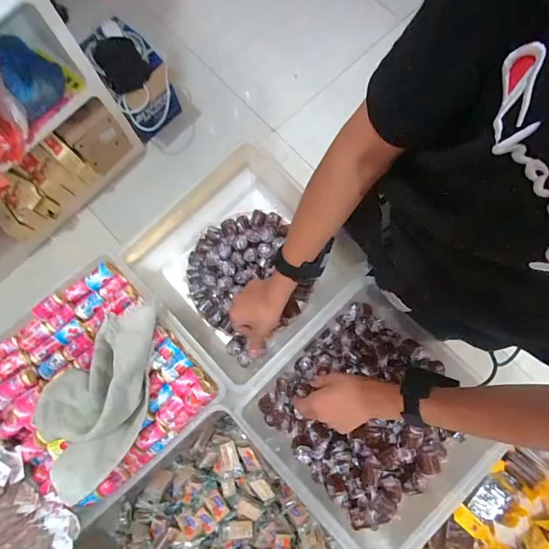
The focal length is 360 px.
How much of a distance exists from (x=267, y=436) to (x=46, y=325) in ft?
1.247

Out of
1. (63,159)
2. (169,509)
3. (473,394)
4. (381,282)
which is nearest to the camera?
(473,394)

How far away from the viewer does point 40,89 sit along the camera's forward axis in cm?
92.1

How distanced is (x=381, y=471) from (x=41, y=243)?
1267mm

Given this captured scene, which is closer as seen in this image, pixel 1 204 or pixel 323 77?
pixel 1 204

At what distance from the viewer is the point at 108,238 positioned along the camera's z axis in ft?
4.554

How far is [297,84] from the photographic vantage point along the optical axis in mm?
1423

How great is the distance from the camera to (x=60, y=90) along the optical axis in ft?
3.166

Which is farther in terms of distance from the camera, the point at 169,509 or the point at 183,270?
the point at 183,270

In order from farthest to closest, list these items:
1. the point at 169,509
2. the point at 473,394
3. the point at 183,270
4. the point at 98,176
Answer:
the point at 98,176
the point at 183,270
the point at 169,509
the point at 473,394

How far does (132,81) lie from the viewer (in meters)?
1.165

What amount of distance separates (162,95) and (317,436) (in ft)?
3.926

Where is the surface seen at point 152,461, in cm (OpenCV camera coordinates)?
(-17.1, 26.3, 49.5)

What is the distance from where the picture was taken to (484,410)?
1.276ft

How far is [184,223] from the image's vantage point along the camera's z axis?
0.675m

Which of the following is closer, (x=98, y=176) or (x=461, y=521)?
(x=461, y=521)

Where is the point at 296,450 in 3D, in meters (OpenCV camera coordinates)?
(0.035, 0.281, 0.569)

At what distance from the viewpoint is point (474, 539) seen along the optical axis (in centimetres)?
52.0

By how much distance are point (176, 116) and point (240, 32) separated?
71.0 cm

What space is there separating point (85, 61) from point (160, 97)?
32.4 centimetres

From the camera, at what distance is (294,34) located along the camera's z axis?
137.7 centimetres

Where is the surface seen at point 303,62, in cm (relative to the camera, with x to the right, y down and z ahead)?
(10.6, -79.3, 138.3)

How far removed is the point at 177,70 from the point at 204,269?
0.919m
